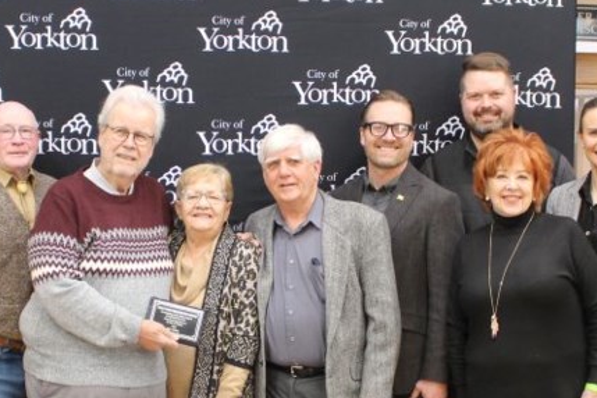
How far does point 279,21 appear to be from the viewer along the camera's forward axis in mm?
4010

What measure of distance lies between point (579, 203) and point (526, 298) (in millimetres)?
544

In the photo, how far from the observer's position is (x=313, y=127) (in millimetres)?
4002

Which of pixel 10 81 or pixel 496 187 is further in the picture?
pixel 10 81

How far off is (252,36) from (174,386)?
1.38 m

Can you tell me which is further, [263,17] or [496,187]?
[263,17]

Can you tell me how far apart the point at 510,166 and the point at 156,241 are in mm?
1124

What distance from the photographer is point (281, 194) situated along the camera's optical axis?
332 centimetres

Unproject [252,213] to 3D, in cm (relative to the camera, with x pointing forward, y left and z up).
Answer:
(377, 17, -5)

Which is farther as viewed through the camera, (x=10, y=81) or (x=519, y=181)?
(x=10, y=81)

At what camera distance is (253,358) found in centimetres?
329

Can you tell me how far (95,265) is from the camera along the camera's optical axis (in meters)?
3.18

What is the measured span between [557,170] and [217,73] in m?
1.30

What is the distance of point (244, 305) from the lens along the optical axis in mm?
3282

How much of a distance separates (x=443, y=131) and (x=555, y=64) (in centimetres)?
50

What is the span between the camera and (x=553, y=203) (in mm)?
3590

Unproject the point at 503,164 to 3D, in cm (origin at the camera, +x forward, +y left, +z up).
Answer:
(320, -62, 10)

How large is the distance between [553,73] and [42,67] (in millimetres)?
1943

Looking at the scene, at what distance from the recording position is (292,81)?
4.00 m

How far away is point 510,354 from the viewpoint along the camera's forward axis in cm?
314

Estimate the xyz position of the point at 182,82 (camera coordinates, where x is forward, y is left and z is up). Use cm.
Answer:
(397, 44, 43)
